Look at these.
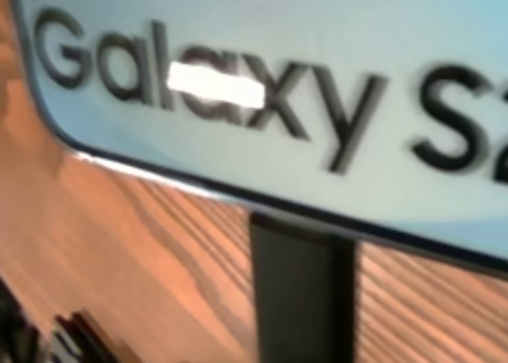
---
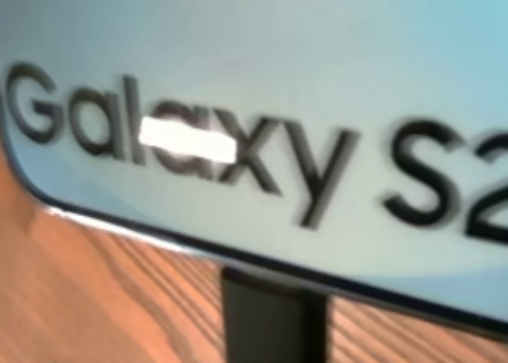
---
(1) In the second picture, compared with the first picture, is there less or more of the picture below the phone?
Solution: Less
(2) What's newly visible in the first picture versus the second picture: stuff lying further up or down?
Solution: Down
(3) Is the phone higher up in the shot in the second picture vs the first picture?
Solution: No
